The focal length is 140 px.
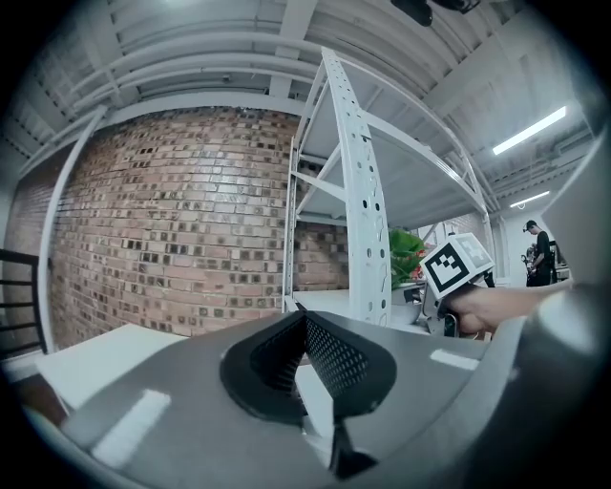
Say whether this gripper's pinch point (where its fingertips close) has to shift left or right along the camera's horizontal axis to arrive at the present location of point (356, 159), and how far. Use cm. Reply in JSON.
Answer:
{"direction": "right", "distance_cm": 6.2}

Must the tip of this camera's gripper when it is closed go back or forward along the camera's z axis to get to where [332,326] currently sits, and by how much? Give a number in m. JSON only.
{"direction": "back", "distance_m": 0.029}

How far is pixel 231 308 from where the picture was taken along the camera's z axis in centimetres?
63.1

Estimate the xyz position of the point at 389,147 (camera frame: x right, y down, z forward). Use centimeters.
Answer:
(18.3, -21.0, 25.7)

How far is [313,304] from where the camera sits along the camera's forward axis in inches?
19.76

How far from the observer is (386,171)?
0.37m

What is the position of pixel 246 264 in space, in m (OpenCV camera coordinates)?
(-0.298, 0.107, 0.692)

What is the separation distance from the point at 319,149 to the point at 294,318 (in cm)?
95.4

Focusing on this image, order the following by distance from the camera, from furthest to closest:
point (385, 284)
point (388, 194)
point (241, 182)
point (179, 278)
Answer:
point (241, 182) → point (179, 278) → point (388, 194) → point (385, 284)

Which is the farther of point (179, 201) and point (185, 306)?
point (179, 201)

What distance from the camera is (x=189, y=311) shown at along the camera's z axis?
1.851ft

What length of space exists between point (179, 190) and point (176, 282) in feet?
1.67

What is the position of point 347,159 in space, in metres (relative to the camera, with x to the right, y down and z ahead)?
(0.058, -0.117, 0.179)

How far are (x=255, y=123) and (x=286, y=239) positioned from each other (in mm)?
907

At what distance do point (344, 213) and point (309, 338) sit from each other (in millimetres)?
730

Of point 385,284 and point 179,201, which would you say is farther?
point 179,201

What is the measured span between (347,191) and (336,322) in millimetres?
155

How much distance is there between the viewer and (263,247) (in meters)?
0.73

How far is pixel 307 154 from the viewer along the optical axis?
2.753ft

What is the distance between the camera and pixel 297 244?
2.583 ft

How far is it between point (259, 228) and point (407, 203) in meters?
0.75

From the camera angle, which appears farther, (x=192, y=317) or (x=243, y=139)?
(x=243, y=139)

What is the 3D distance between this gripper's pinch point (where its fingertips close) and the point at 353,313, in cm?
6.7

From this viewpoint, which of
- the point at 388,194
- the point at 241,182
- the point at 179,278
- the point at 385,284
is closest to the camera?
the point at 385,284

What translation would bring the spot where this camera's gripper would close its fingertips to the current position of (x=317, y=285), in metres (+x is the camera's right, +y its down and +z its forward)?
(0.056, 0.181, 0.670)

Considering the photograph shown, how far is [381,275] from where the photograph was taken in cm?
15.5

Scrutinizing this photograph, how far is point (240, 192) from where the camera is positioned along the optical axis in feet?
2.43
